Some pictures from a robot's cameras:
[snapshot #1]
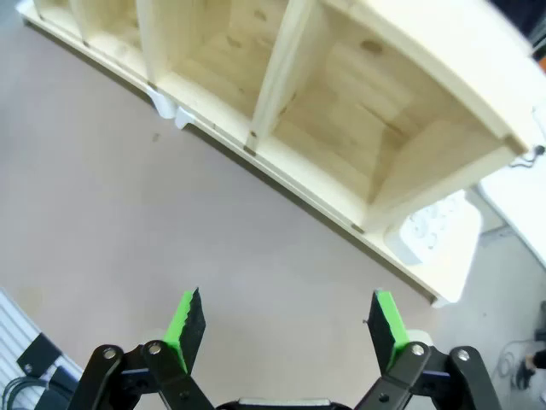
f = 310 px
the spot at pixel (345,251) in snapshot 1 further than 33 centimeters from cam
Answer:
yes
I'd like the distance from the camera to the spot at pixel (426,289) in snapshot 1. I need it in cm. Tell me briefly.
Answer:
45.7 centimeters from the camera.
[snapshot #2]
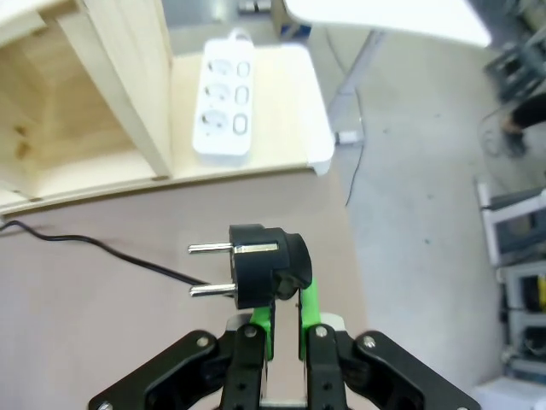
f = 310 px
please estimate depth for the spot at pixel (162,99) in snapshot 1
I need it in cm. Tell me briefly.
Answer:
Close to 44.3 centimeters.
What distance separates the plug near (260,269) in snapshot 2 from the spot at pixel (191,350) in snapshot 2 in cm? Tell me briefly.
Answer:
Roughly 4.1 centimeters.
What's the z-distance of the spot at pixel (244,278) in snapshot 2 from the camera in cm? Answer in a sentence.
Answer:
The camera is 11.6 centimeters from the spot at pixel (244,278) in snapshot 2.
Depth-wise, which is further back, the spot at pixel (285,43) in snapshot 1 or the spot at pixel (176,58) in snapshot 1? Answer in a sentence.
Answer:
That's the spot at pixel (176,58) in snapshot 1.
